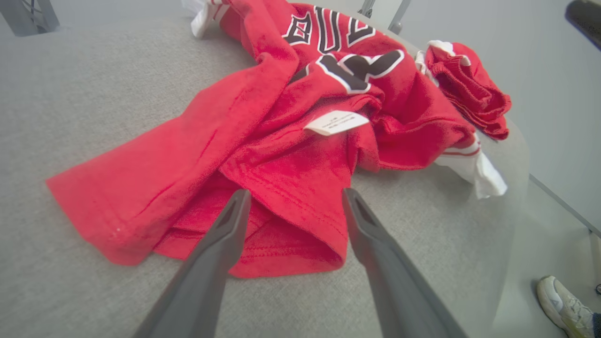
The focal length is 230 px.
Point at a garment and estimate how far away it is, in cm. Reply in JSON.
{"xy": [142, 197], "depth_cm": 11.5}
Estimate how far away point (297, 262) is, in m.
0.137
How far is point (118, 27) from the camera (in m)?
0.243
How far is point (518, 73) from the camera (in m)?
0.752
